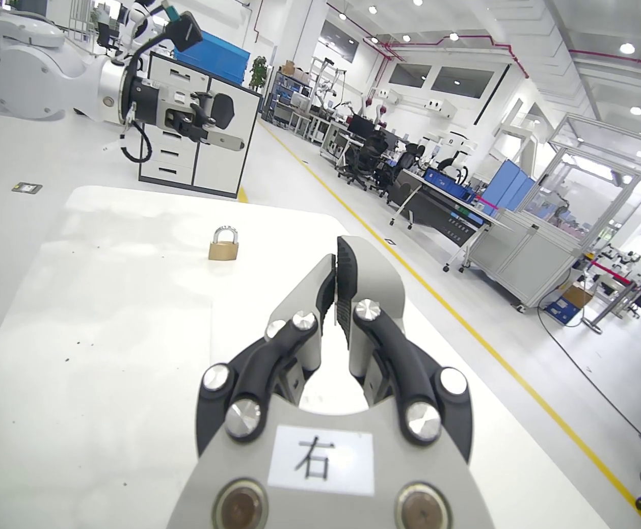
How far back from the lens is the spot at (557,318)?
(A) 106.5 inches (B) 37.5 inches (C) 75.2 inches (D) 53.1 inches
A
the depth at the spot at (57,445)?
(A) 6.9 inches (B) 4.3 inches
A
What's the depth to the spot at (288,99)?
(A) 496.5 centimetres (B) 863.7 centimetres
A
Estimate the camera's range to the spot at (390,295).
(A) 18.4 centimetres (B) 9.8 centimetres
B
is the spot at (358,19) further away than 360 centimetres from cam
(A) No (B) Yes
B
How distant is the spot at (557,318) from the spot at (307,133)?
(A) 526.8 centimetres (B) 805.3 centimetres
A
